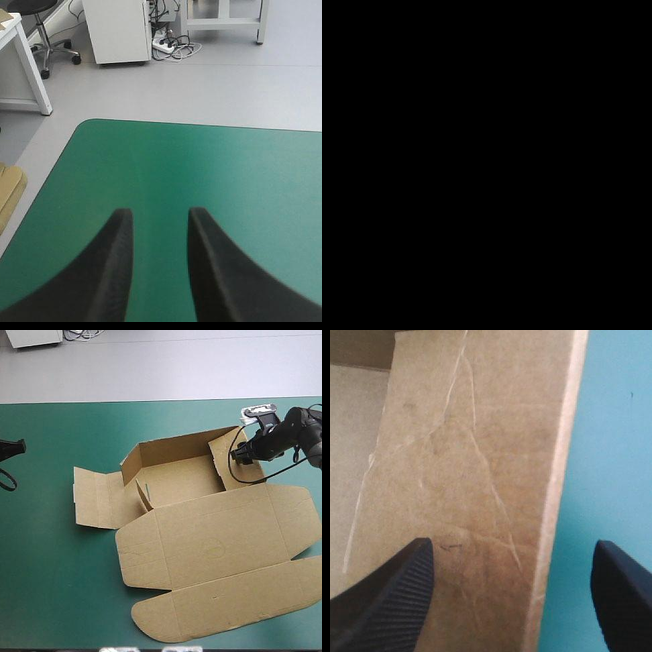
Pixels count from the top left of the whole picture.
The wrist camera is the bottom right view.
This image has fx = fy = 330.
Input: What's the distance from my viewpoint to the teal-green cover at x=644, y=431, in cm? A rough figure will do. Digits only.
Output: 20
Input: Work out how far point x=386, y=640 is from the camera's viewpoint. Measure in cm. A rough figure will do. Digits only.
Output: 8
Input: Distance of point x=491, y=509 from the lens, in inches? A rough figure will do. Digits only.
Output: 4
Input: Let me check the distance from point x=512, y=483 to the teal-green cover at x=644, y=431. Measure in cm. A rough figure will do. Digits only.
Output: 14
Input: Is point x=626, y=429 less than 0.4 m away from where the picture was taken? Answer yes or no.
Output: Yes
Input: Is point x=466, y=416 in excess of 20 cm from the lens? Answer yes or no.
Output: No
